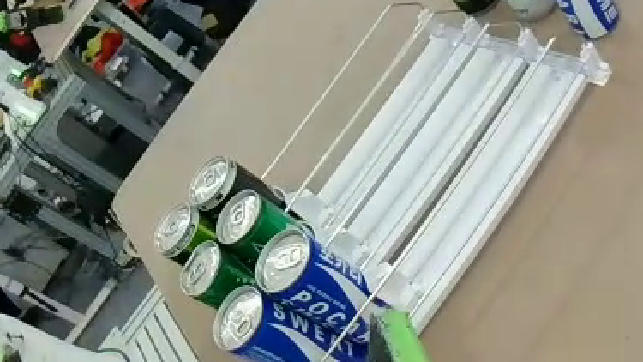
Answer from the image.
camera-frame move from the rack seen at x=408, y=203 to the blue can seen at x=299, y=275: 11.8 cm left, 4.2 cm down and 14.3 cm back
The green can seen at x=211, y=275 is the target; the vertical direction the rack seen at x=408, y=203 needs to travel in the image is down.
Which way the green can seen at x=211, y=275 moves to reach the rack seen at x=408, y=203, left or right in the image: right.
